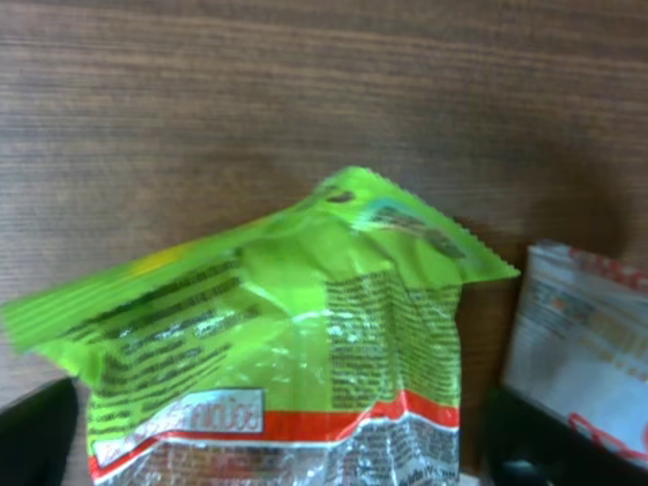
If I'm looking through this camera, how far away is point [290, 23]? Report lengths in mm. Leave out the unit.

143

Estimate the true distance between point [600, 211] and point [101, 173]. Report lengths in mm. Leave out the unit.

196

Need depth of point [243, 46] from the camera. Report lengths in mm. Leave out the unit.

140

Work out how far point [174, 31] is from the camera's viewpoint. Report lengths in mm. Leave out the unit.

132

